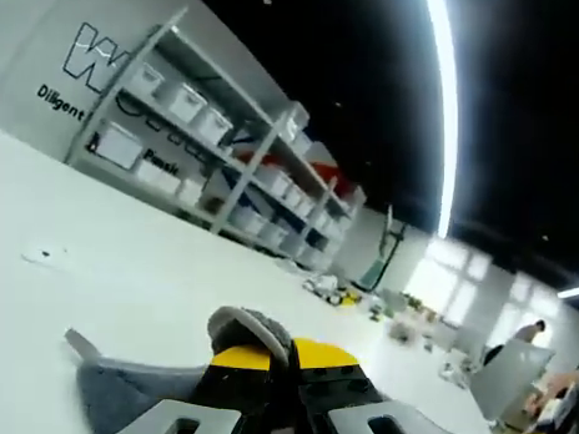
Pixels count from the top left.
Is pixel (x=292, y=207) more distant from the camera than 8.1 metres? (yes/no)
No
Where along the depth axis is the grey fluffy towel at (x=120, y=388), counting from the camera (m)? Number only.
0.12
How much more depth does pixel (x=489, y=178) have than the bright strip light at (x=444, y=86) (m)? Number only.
1.44
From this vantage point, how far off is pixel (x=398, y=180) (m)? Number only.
4.73
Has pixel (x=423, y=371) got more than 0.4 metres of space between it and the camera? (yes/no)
Yes
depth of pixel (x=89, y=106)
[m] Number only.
1.59
